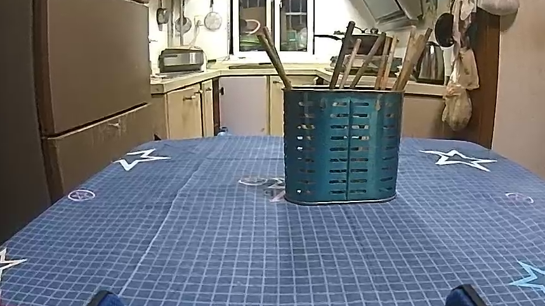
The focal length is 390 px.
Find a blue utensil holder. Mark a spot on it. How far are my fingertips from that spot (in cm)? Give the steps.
Where the fingertips would meet: at (284, 288), depth ≈ 13.1 cm
Blue utensil holder: at (341, 135), depth ≈ 45.5 cm
Forward = object depth − fingertip depth = 45.5 − 13.1 = 32.4 cm
Right of the fingertips ≈ 6.6 cm
Down from the fingertips ≈ -9.5 cm
Distance = √(forward² + right² + down²) = √(32.4² + 6.6² + (-9.5)²) = 34.4 cm
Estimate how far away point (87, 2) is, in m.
0.80
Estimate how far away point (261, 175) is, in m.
0.59
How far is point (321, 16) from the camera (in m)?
3.35
